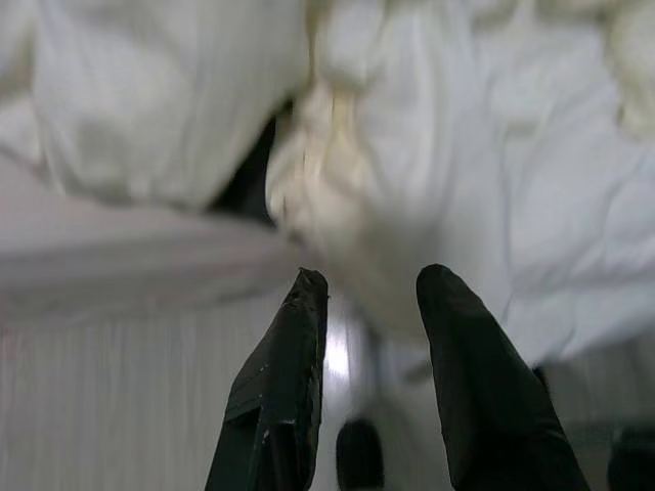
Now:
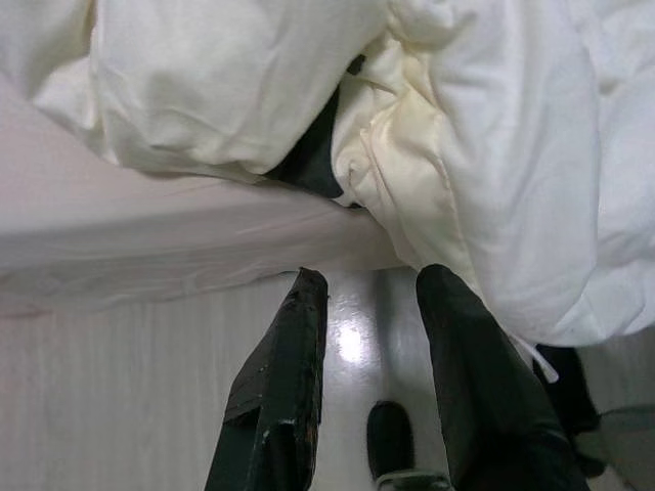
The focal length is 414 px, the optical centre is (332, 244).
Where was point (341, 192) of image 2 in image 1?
[276, 225]
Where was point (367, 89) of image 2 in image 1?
[300, 129]
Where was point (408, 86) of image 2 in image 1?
[336, 128]
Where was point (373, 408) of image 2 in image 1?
[342, 427]
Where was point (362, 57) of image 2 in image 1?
[291, 101]
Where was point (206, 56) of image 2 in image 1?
[127, 107]
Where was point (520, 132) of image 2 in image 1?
[427, 177]
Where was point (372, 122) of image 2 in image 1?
[305, 159]
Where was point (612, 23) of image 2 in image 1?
[521, 73]
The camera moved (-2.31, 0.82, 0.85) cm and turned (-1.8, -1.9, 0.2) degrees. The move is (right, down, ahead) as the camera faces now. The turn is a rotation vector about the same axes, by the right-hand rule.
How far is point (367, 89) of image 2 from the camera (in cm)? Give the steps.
In image 1: (300, 129)
Lens distortion: small
With the camera's turn undone = (300, 129) rotated by (1.8, 1.9, -0.2) degrees = (313, 115)
Parallax in x = 313 − 367 = -54 px
Pixels from centre = 313 − 332 = -19 px
Depth = (focal length × move right − pixels from centre × move ahead) ÷ parallax = (414 × (-2.31) − (-19) × 0.85) ÷ (-54) = (-956.34 − (-16.15)) ÷ (-54) = -940.19 ÷ (-54) = 17.4 cm
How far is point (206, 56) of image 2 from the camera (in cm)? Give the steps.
In image 1: (127, 107)
Lens distortion: small
With the camera's turn undone = (127, 107) rotated by (1.8, 1.9, -0.2) degrees = (141, 95)
Parallax in x = 141 − 206 = -65 px
Pixels from centre = 141 − 332 = -191 px
Depth = (focal length × move right − pixels from centre × move ahead) ÷ parallax = (414 × (-2.31) − (-191) × 0.85) ÷ (-65) = (-956.34 − (-162.35)) ÷ (-65) = -793.99 ÷ (-65) = 12.2 cm
